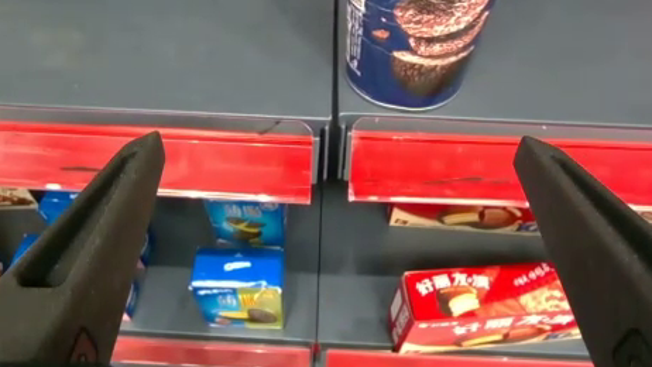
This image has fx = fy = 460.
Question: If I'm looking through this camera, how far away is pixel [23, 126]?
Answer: About 246 millimetres

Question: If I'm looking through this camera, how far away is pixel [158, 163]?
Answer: About 119 millimetres

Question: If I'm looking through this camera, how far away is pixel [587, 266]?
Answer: About 97 millimetres

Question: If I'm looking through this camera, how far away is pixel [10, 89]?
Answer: About 253 millimetres

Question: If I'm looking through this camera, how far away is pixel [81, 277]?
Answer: About 78 millimetres

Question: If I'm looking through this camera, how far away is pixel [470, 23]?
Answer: About 215 millimetres

